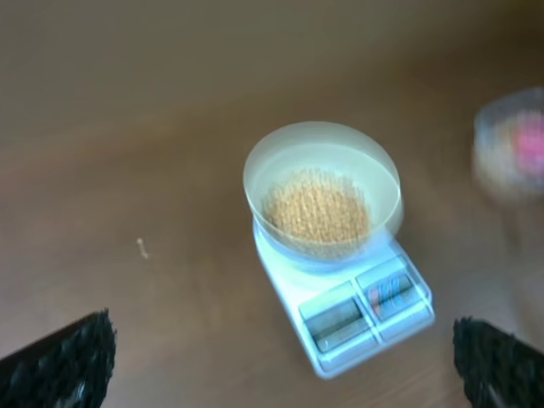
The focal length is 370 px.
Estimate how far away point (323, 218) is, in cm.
41.5
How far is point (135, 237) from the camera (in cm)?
45.6
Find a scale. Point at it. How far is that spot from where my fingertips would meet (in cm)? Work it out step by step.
Where the fingertips would meet: at (289, 335), depth ≈ 9.5 cm
Scale: at (356, 299), depth ≈ 40.1 cm
Ahead = object depth - fingertip depth = 40.1 - 9.5 = 30.6 cm
Right of the fingertips ≈ 6.9 cm
Down from the fingertips ≈ 7.0 cm
Total distance = sqrt(ahead^2 + right^2 + down^2) = sqrt(30.6^2 + 6.9^2 + 7.0^2) = 32.1 cm
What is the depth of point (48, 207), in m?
0.475
